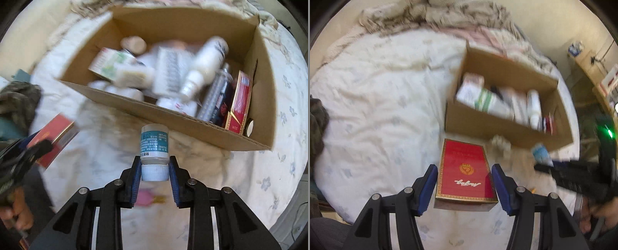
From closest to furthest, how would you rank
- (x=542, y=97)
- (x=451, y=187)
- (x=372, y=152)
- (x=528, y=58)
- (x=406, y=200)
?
(x=406, y=200)
(x=451, y=187)
(x=372, y=152)
(x=542, y=97)
(x=528, y=58)

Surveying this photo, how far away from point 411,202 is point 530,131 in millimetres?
191

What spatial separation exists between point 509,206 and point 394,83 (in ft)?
1.16

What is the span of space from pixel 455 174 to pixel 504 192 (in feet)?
0.16

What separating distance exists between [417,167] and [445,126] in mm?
90

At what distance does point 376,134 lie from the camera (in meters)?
0.19

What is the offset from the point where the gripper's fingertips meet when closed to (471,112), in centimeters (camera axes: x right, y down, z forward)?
(0.9, -6.7, 3.4)

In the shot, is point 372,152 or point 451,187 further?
point 372,152

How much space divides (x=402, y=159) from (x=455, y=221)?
140 millimetres

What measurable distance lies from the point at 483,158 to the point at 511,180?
0.05 m

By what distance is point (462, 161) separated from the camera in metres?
0.12

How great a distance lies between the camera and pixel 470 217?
0.17 metres

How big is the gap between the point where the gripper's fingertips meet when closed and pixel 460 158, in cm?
1.1

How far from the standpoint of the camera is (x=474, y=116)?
171 mm

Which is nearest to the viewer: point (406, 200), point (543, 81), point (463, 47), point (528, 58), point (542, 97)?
point (406, 200)

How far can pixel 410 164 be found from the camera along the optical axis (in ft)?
0.61

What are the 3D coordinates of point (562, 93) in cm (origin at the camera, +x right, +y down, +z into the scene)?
(49.1, -20.8, 42.0)

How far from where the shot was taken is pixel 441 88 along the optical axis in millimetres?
267

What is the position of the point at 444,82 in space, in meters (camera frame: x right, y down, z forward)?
(-0.051, -0.135, 0.280)

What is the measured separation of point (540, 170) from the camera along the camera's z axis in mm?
173

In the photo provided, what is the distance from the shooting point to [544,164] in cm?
16.8

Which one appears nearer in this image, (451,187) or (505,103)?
(451,187)

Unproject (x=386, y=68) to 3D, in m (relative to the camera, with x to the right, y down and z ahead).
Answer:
(-0.254, -0.217, 0.280)

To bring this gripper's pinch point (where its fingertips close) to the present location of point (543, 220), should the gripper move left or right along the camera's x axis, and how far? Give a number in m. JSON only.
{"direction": "right", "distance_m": 0.054}

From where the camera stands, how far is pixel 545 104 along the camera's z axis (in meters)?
0.30

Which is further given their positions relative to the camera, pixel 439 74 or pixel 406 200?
pixel 439 74

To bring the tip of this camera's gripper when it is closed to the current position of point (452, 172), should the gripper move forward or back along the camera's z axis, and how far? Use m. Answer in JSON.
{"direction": "back", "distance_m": 0.020}
